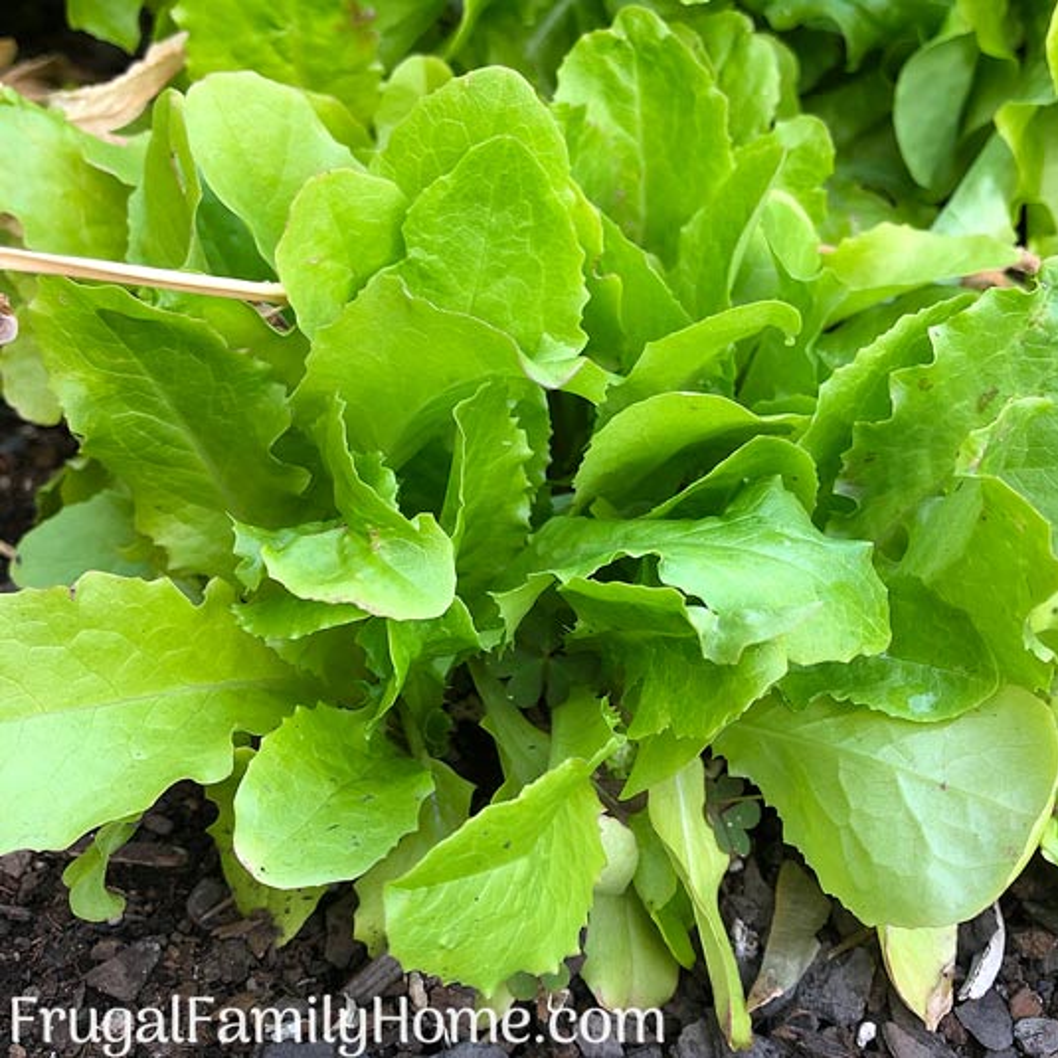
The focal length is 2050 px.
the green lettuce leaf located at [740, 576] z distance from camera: 48.4 centimeters
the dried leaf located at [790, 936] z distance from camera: 55.9 centimeters
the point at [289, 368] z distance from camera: 55.7 centimeters
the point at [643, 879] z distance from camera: 54.9 centimeters
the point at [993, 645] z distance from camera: 51.7 centimeters
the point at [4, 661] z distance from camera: 49.6 centimeters
